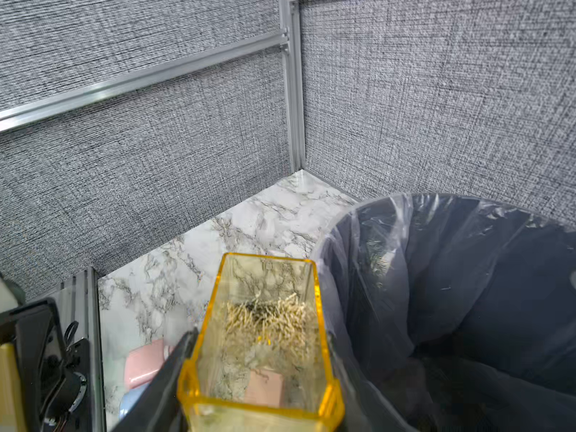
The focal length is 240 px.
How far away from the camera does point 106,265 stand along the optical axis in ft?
2.17

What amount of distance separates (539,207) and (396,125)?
0.29 m

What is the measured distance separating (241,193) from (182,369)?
30.89 inches

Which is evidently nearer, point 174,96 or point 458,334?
point 458,334

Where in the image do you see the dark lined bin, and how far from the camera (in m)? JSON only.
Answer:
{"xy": [482, 299], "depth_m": 0.294}

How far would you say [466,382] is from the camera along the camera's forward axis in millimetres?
341

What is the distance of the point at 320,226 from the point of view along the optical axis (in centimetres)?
66.6

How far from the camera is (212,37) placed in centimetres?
58.2

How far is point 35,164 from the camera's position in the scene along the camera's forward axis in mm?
467

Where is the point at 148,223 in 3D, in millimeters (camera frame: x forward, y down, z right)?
(678, 21, -420)

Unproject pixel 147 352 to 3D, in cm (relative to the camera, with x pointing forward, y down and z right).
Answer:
(37.7, 21.0, -23.2)

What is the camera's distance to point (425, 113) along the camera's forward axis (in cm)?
54.0

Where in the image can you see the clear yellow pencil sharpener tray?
[266,337]

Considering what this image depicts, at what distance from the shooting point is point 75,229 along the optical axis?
57.4cm

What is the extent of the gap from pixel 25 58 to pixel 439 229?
720 mm

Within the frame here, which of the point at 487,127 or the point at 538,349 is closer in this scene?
the point at 538,349

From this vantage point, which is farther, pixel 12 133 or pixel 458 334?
pixel 12 133

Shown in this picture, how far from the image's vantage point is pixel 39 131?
1.466 ft

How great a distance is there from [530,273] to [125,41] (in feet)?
2.39
